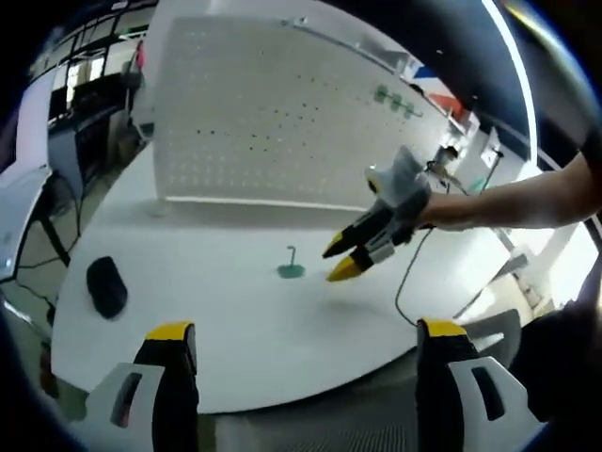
**How far is the spot at (302, 395) from where the picture was taken, in inches? Answer in a sentence.**
Looking through the camera, the spot at (302, 395) is about 7.0 in away.

**How far into the scene is the spot at (260, 344), counting from the camera, in inches? Answer in a sentence.**
The spot at (260, 344) is at a depth of 8.6 in.

**Identify the one closer to the camera: the spot at (356, 208) or the spot at (167, 104). Answer in a sentence.**
Between the spot at (356, 208) and the spot at (167, 104), the one more in the foreground is the spot at (167, 104).

**What's the 3D distance the spot at (167, 104) to the spot at (260, 344), in inches? Answer in a sentence.**
The vector from the spot at (167, 104) to the spot at (260, 344) has a length of 15.5 in.

**Which has the larger depth value, the spot at (451, 246) or the spot at (299, 271)? Answer in a sentence.**
Ranking the spot at (451, 246) and the spot at (299, 271) by depth, the farther comes out as the spot at (451, 246).

**Give me the direct distance from the spot at (324, 332) to the spot at (356, 208). Use inches. Answer in a sentence.**
The direct distance between the spot at (324, 332) and the spot at (356, 208) works out to 15.0 in.

**How much distance separates the camera from the spot at (324, 332), in inches? Answer in a sentence.**
The estimated depth of the spot at (324, 332) from the camera is 10.1 in.

**Say how far the spot at (451, 246) is from the spot at (302, 395). Use inches. Answer in a sentence.**
Measured in 3D, the distance from the spot at (451, 246) to the spot at (302, 395) is 28.4 in.

